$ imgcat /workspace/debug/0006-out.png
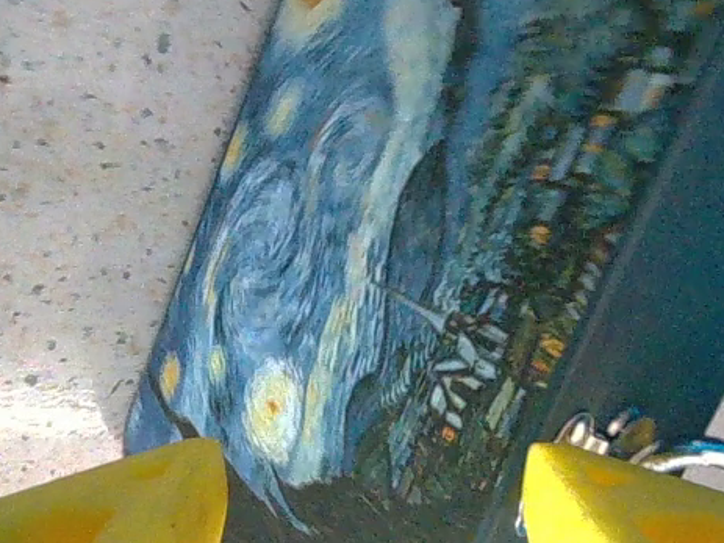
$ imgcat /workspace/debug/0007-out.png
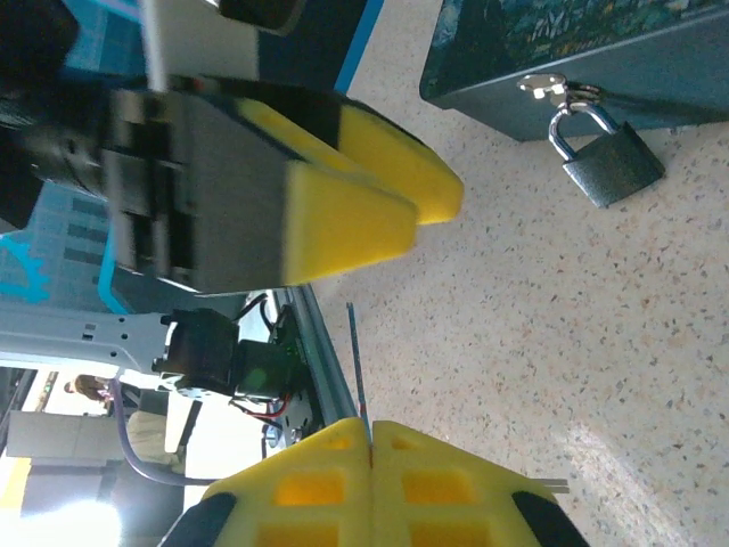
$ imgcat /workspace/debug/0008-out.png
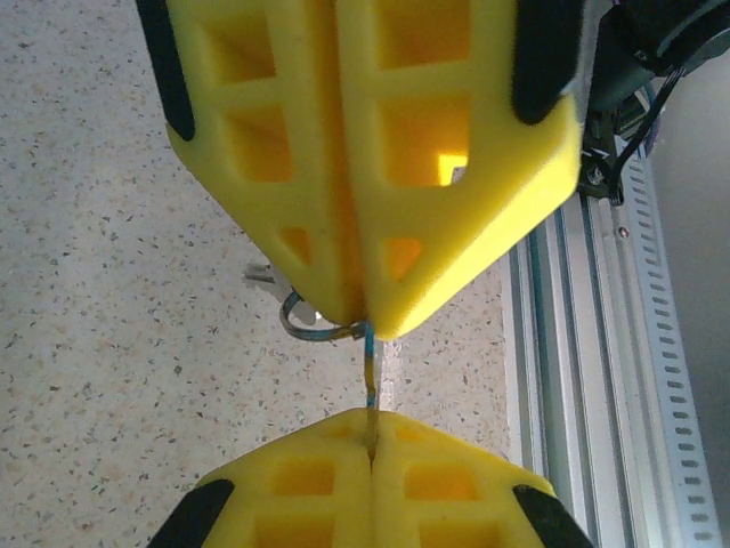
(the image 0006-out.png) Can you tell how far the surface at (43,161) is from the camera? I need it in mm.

161

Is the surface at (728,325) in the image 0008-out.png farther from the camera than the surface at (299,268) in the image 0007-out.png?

Yep

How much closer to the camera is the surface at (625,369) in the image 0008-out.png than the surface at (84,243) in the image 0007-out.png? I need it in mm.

378

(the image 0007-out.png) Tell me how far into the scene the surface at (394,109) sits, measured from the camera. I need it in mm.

452

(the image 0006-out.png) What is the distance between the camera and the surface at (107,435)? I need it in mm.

199

